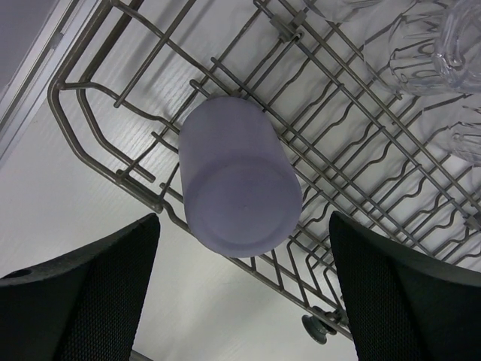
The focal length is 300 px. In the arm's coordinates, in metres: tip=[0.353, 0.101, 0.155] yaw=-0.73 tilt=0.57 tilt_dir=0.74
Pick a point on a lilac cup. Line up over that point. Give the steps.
Lilac cup: pixel (243, 195)
Going straight down, the gripper lands at: (241, 218)
Gap right in the image ≈ 0.001 m
Gap up in the image ≈ 0.012 m
Image right, in the arm's axes = (cos(yaw), sin(yaw)) = (cos(-0.73), sin(-0.73)) = (0.745, -0.667)
Image up, in the arm's axes = (-sin(yaw), cos(yaw)) = (0.667, 0.745)
Move = gap right * image right + gap up * image up = 0.001 * (0.745, -0.667) + 0.012 * (0.667, 0.745) = (0.009, 0.008) m
Goal = tip + move = (0.353, 0.101) + (0.009, 0.008) = (0.362, 0.109) m
Distance to move = sqrt(0.009^2 + 0.008^2) = 0.012 m
Already lined up (within 0.02 m)? 0.012 < 0.02, so yes
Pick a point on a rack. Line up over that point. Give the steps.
Rack: pixel (363, 161)
Going straight down, the gripper lands at: (241, 218)
Gap right in the image ≈ 0.129 m
Gap up in the image ≈ -0.008 m, ignoring height (the point only appears above the landing spot because of the viewpoint)
Image right, in the arm's axes = (cos(yaw), sin(yaw)) = (cos(-0.73), sin(-0.73)) = (0.745, -0.667)
Image up, in the arm's axes = (-sin(yaw), cos(yaw)) = (0.667, 0.745)
Move = gap right * image right + gap up * image up = 0.129 * (0.745, -0.667) + (-0.008) * (0.667, 0.745) = (0.091, -0.092) m
Goal = tip + move = (0.353, 0.101) + (0.091, -0.092) = (0.444, 0.009) m
Distance to move = sqrt(0.091^2 + (-0.092)^2) = 0.129 m
Already lined up (within 0.02 m)? 0.129 >= 0.02, so no
